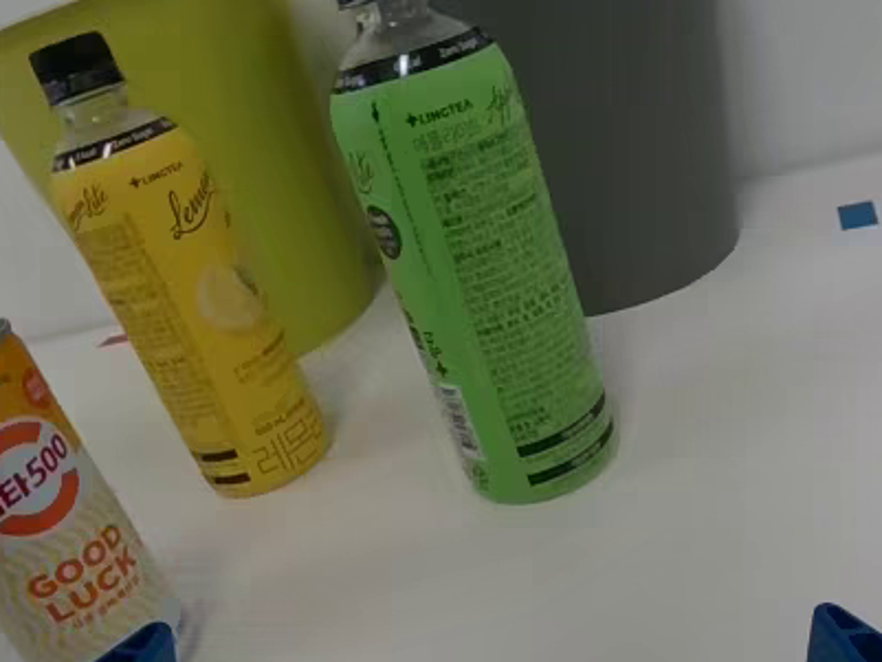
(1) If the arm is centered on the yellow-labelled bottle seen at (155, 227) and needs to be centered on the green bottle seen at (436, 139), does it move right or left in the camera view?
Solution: right
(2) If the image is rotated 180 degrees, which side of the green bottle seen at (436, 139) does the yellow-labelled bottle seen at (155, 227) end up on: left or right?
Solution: right
